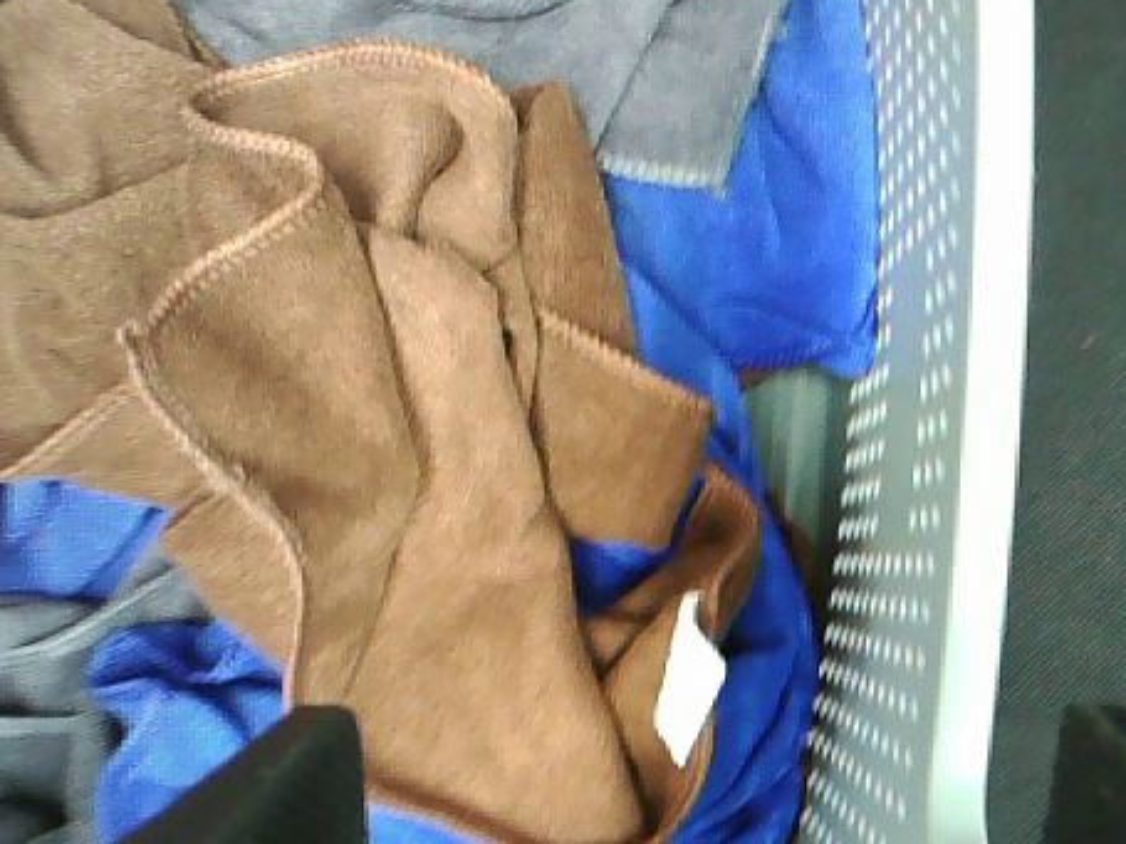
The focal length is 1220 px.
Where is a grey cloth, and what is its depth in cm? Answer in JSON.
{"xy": [16, 738], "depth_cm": 31.2}
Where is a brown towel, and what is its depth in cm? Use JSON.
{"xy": [298, 303], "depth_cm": 25.8}
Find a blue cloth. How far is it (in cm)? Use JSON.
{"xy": [758, 266], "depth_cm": 35.1}
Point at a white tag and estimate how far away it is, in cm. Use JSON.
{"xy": [694, 674], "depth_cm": 28.6}
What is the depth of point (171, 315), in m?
0.236
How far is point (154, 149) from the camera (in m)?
0.292
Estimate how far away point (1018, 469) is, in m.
0.406
